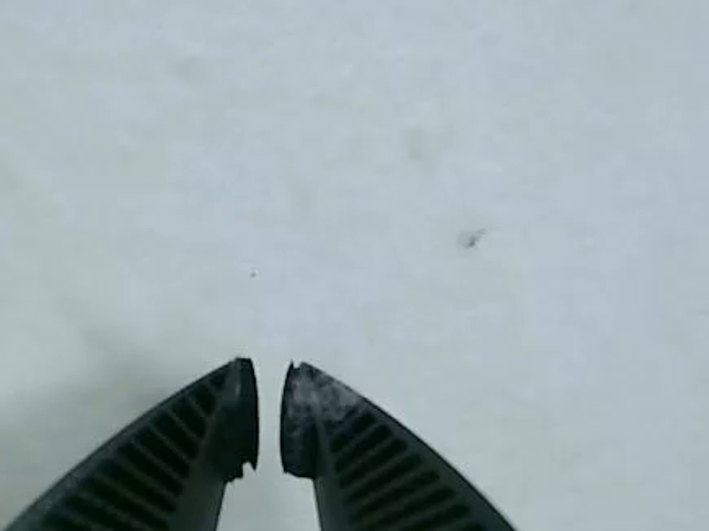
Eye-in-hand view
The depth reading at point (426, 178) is 0.183 meters.
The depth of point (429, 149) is 0.185 meters.
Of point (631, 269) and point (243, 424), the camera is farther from point (631, 269).
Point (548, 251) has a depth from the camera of 0.189 meters.
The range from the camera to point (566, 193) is 0.193 meters.
